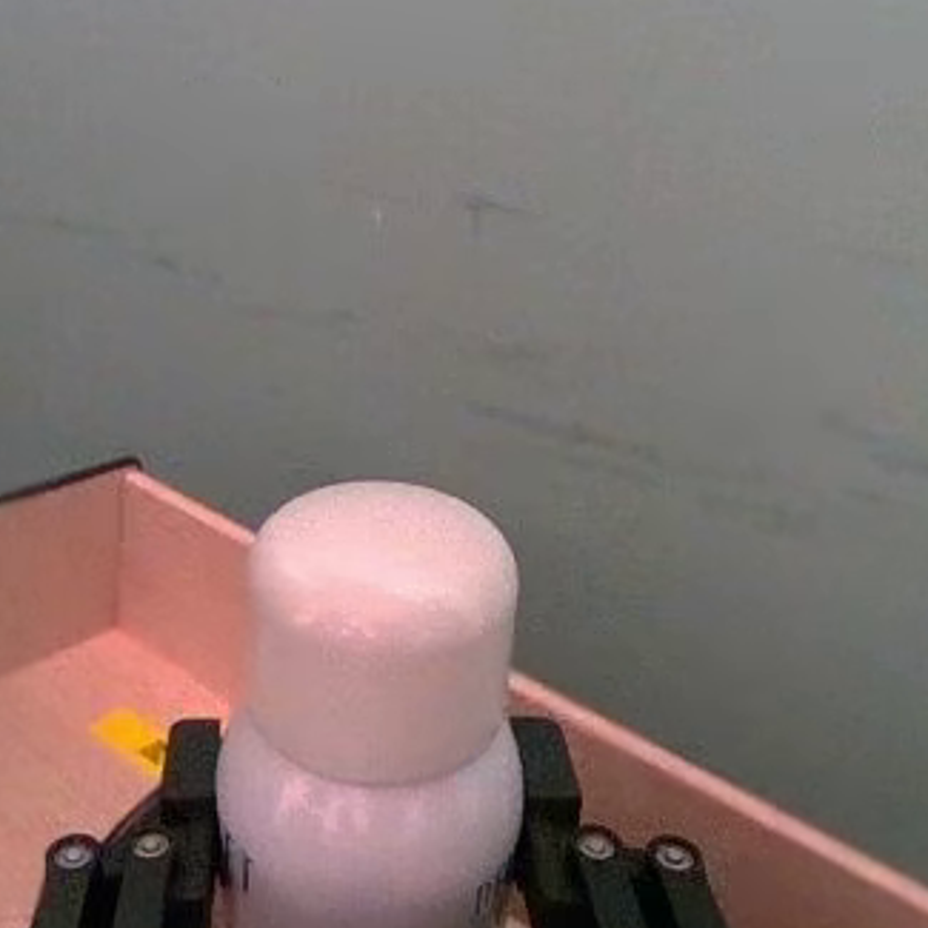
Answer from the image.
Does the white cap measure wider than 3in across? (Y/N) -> N.
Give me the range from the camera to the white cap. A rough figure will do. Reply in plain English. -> Along the camera's viewing axis, the white cap is 5in out.
